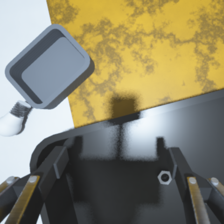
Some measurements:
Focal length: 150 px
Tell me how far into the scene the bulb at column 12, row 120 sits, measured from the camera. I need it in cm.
Approx. 19 cm.
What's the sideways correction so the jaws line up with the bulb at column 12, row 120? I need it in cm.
Left: 13 cm.
